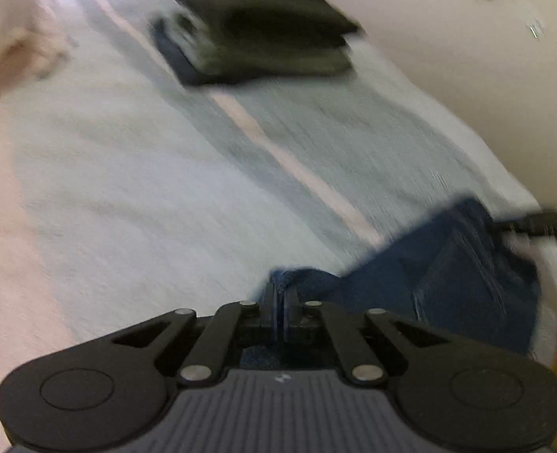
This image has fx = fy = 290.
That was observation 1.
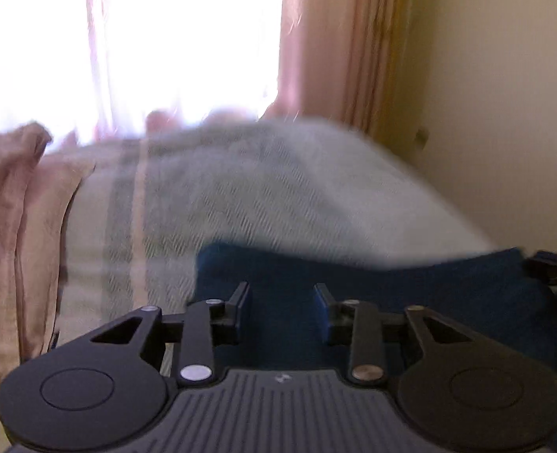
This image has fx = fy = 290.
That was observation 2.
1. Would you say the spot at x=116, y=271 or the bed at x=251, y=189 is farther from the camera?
bed at x=251, y=189
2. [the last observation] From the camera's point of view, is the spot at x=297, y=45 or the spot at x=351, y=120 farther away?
spot at x=351, y=120
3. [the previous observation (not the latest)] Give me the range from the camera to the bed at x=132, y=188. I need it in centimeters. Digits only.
24.2
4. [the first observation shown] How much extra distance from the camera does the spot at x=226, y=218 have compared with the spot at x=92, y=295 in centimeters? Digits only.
6.7
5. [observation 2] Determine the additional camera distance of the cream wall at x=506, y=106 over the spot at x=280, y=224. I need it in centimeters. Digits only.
54.6
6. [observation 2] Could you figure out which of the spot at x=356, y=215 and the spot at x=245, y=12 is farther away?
spot at x=245, y=12
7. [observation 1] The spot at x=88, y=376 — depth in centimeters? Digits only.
5.4
